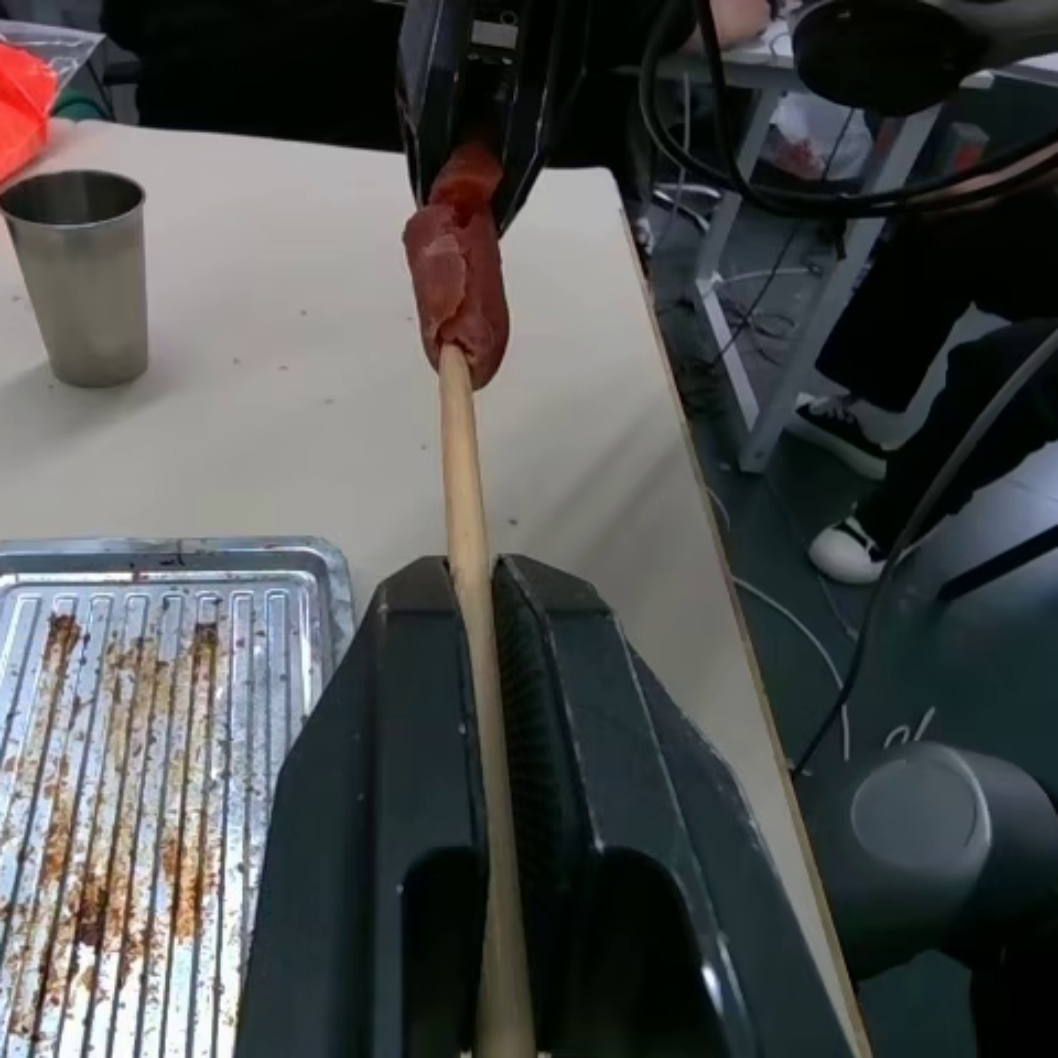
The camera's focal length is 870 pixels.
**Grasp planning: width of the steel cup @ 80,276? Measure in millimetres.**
roughly 51 mm

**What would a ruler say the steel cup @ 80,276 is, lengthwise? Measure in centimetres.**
roughly 9.9 cm

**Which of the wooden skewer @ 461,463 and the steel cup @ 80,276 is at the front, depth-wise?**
the wooden skewer

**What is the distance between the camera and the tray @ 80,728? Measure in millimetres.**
roughly 265 mm

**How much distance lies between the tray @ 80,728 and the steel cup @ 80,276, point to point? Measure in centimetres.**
roughly 21.2 cm

